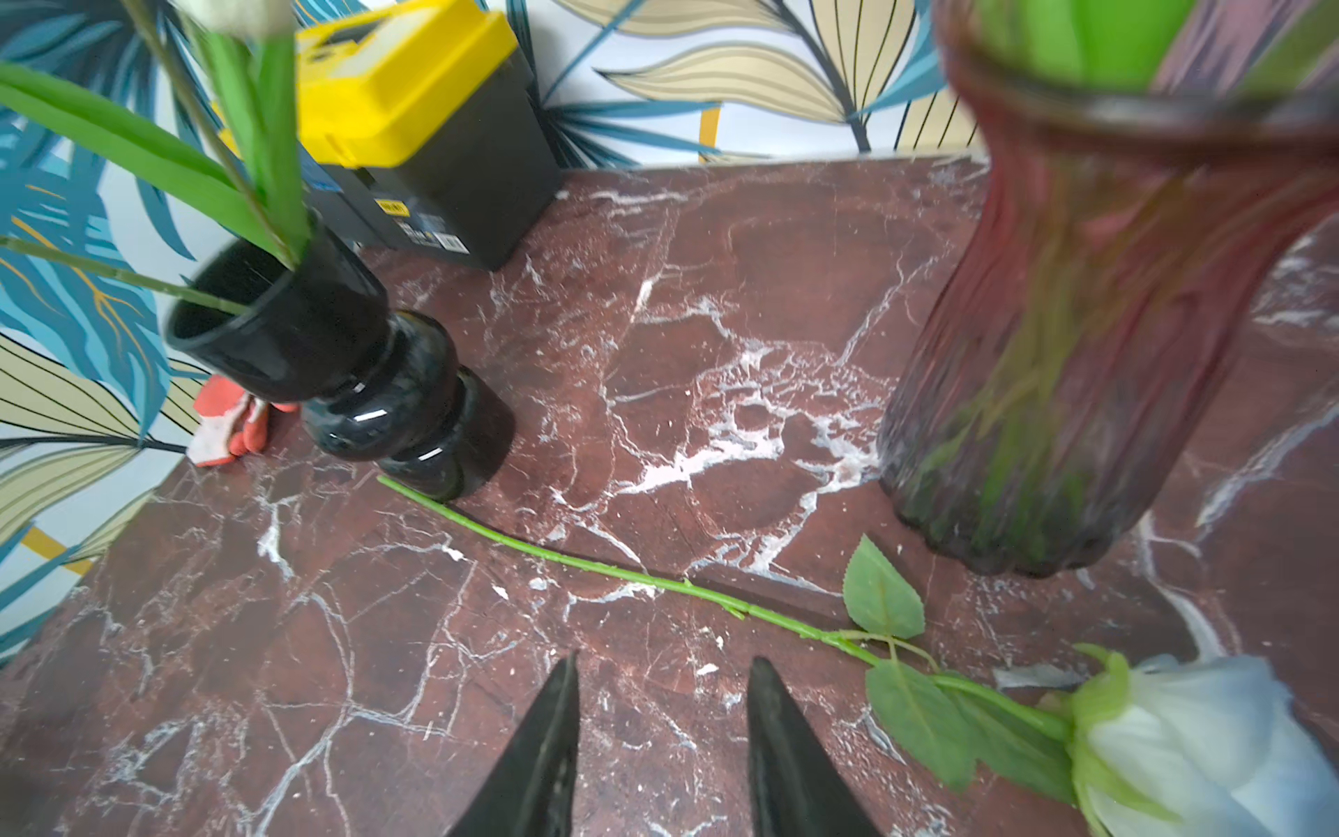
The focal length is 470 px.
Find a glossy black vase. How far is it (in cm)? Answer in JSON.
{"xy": [318, 347], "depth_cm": 25.0}
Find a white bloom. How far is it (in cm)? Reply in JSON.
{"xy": [1192, 730], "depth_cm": 14.0}
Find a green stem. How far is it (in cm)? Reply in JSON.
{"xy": [736, 605], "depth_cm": 25.7}
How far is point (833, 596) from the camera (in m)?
0.246
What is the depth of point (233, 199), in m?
0.204
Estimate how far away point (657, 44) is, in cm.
43.7
